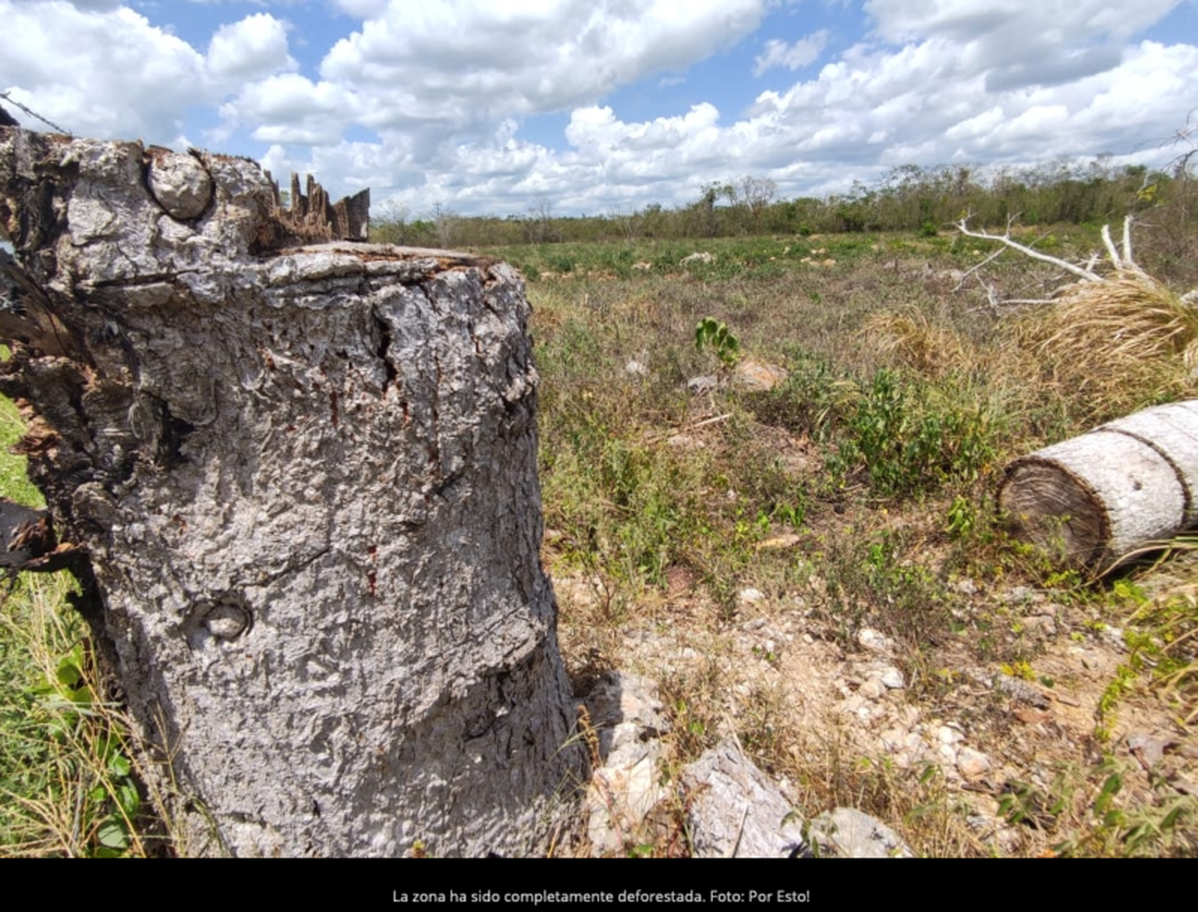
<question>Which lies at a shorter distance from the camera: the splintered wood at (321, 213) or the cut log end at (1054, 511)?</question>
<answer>the splintered wood</answer>
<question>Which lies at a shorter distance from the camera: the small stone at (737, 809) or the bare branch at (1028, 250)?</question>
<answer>the small stone</answer>
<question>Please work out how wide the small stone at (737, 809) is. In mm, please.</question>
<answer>approx. 161 millimetres</answer>
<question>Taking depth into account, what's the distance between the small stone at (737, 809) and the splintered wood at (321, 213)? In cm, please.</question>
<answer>approx. 108 centimetres</answer>
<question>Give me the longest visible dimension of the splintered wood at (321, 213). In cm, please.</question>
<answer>approx. 14 centimetres</answer>
